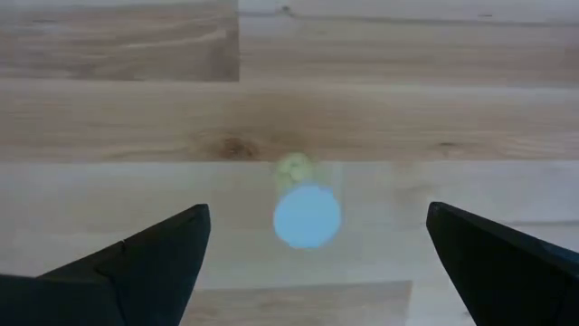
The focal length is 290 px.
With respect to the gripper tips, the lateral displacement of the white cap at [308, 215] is 0.4cm to the left.
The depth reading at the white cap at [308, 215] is 11.2cm.
